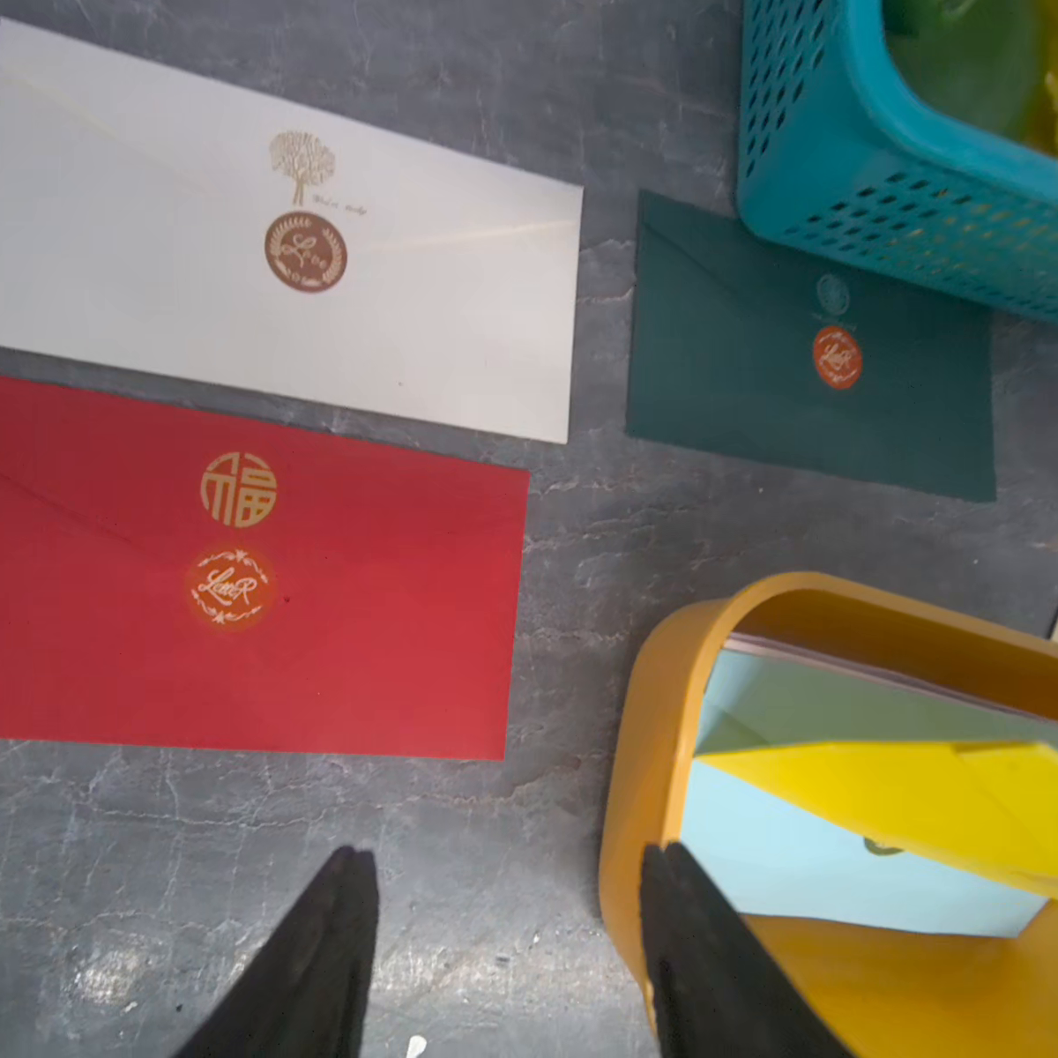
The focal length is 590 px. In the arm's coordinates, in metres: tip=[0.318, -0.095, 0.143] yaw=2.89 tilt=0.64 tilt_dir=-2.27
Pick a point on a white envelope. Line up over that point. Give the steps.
White envelope: at (127, 258)
Where the gripper would land: (397, 712)
Offset right in the image: about -0.097 m
Offset up in the image: about 0.154 m
Image right, in the arm's axes = (cos(yaw), sin(yaw)) = (cos(2.89), sin(2.89)) = (-0.969, 0.249)
Image up, in the arm's axes = (-sin(yaw), cos(yaw)) = (-0.249, -0.969)
Move = offset right * image right + offset up * image up = -0.097 * (-0.969, 0.249) + 0.154 * (-0.249, -0.969) = (0.056, -0.173) m
New position = tip + move = (0.318, -0.095) + (0.056, -0.173) = (0.374, -0.268) m
Distance to move = sqrt(0.056^2 + (-0.173)^2) = 0.182 m
Lined up already (within 0.02 m)? 0.182 >= 0.02, so no
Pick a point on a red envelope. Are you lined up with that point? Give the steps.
Red envelope: at (109, 567)
Where the gripper would land: (397, 712)
Offset right in the image: about -0.098 m
Offset up in the image: about 0.051 m
Image right, in the arm's axes = (cos(yaw), sin(yaw)) = (cos(2.89), sin(2.89)) = (-0.969, 0.249)
Image up, in the arm's axes = (-sin(yaw), cos(yaw)) = (-0.249, -0.969)
Move = offset right * image right + offset up * image up = -0.098 * (-0.969, 0.249) + 0.051 * (-0.249, -0.969) = (0.082, -0.074) m
New position = tip + move = (0.318, -0.095) + (0.082, -0.074) = (0.400, -0.169) m
Distance to move = sqrt(0.082^2 + (-0.074)^2) = 0.110 m
Lined up (within 0.02 m)? 0.110 >= 0.02, so no
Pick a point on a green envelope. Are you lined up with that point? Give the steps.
Green envelope: at (797, 361)
Where the gripper would land: (397, 712)
Offset right in the image: about 0.189 m
Offset up in the image: about 0.146 m
Image right, in the arm's axes = (cos(yaw), sin(yaw)) = (cos(2.89), sin(2.89)) = (-0.969, 0.249)
Image up, in the arm's axes = (-sin(yaw), cos(yaw)) = (-0.249, -0.969)
Move = offset right * image right + offset up * image up = 0.189 * (-0.969, 0.249) + 0.146 * (-0.249, -0.969) = (-0.219, -0.094) m
New position = tip + move = (0.318, -0.095) + (-0.219, -0.094) = (0.099, -0.189) m
Distance to move = sqrt((-0.219)^2 + (-0.094)^2) = 0.238 m
Lined up (within 0.02 m)? 0.238 >= 0.02, so no
